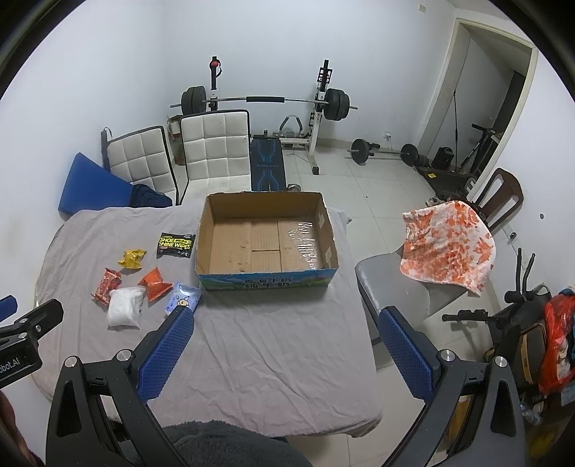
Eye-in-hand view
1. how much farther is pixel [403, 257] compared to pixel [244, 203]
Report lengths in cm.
39.1 cm
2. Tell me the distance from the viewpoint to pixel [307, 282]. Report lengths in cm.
56.0 cm
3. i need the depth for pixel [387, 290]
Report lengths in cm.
94.0 cm
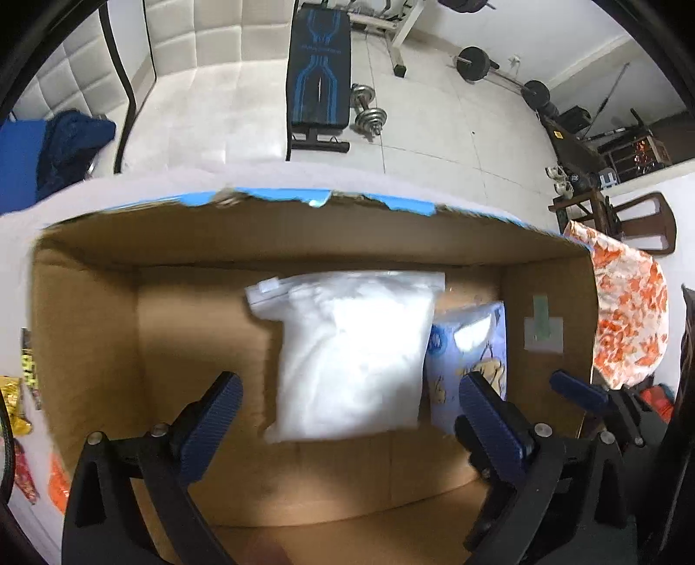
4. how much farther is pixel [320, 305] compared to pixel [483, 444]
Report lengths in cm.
6.7 cm
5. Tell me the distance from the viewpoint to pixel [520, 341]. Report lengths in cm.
21.3 cm
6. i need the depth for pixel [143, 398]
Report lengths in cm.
14.6 cm
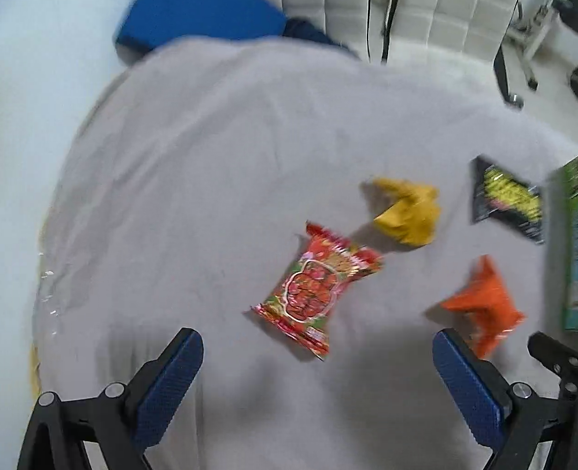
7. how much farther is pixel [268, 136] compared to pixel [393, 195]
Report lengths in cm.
5.1 cm
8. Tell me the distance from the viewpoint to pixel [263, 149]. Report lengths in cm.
32.7 cm
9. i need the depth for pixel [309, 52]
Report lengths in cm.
36.6 cm
